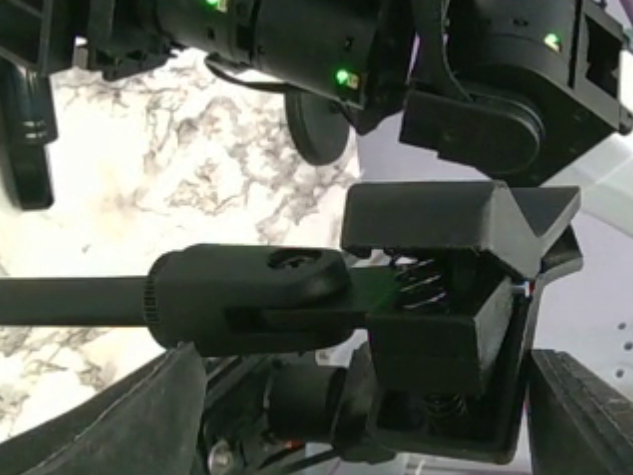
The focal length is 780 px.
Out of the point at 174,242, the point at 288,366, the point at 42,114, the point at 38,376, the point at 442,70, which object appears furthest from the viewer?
the point at 288,366

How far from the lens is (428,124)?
29.9 centimetres

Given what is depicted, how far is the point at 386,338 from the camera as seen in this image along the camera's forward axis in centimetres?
16.3

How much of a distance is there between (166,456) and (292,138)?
57.9 centimetres

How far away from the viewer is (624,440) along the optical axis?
0.09 metres

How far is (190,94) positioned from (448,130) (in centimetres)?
30.3

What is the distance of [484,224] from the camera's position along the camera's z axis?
150 millimetres

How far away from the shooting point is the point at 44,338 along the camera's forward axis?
435 mm

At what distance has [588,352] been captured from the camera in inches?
18.80

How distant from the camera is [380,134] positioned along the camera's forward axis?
0.86m

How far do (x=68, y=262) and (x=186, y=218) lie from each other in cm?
11.5

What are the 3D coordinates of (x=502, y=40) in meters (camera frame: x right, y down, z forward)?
(0.070, -0.074, 0.290)

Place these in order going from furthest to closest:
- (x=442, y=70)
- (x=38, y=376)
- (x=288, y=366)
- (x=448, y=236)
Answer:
(x=288, y=366) → (x=38, y=376) → (x=442, y=70) → (x=448, y=236)

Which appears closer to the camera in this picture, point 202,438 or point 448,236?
point 448,236

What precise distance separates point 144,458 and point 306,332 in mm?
70

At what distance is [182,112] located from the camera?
553 millimetres

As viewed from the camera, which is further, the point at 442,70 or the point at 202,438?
the point at 202,438

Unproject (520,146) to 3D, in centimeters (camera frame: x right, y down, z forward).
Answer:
(7.7, -3.4, 29.2)

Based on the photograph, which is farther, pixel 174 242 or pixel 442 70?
pixel 174 242

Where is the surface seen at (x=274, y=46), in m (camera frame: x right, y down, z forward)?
(-0.016, -0.075, 0.315)

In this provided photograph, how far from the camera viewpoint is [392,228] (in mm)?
158

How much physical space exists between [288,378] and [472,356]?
0.47m

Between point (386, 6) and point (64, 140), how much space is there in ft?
0.76
